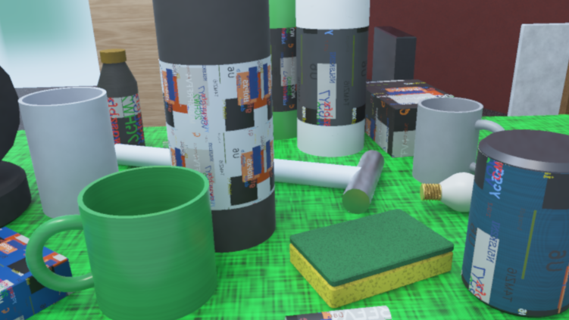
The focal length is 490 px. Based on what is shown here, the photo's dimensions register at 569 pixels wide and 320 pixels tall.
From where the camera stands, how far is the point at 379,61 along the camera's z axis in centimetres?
186.3

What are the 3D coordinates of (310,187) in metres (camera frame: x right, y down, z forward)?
(0.028, 0.029, 0.527)

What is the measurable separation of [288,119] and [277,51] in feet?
0.30

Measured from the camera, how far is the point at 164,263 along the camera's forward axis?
1.017 feet

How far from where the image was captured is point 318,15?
1.824 ft

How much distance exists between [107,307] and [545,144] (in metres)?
0.31

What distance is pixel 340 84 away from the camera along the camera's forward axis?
0.58 meters

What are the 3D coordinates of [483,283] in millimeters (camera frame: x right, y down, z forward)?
(134, 83, 329)

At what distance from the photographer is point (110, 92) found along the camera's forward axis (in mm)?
592

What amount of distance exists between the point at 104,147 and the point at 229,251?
0.542 feet

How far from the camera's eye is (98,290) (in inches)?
12.90

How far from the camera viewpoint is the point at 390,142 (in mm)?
604

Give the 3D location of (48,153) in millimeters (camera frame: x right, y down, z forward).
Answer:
(-214, -5, 444)

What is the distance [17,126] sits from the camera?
1.569ft

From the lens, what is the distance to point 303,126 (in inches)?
24.36

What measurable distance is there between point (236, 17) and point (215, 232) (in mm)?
170

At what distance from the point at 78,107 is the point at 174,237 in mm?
197

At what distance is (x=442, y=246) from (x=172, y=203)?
208mm
